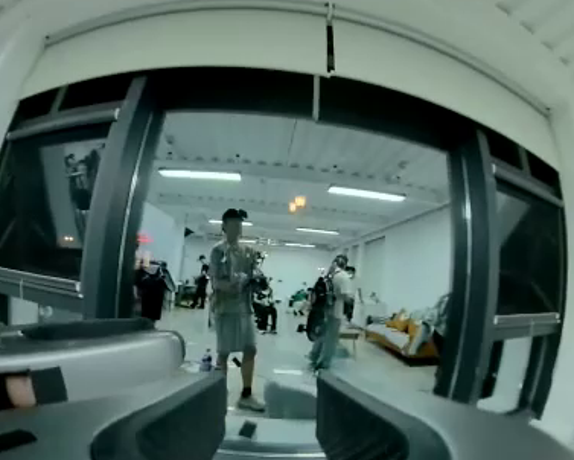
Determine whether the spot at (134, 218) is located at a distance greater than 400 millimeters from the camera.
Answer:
yes
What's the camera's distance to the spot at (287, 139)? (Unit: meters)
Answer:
2.711 meters
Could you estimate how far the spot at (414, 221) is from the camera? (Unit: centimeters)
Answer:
449.8 centimeters
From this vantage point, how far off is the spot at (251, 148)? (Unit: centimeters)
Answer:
296.7 centimeters
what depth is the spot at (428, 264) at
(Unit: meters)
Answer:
3.933 meters
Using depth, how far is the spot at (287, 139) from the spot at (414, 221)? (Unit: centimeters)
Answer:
330.9 centimeters
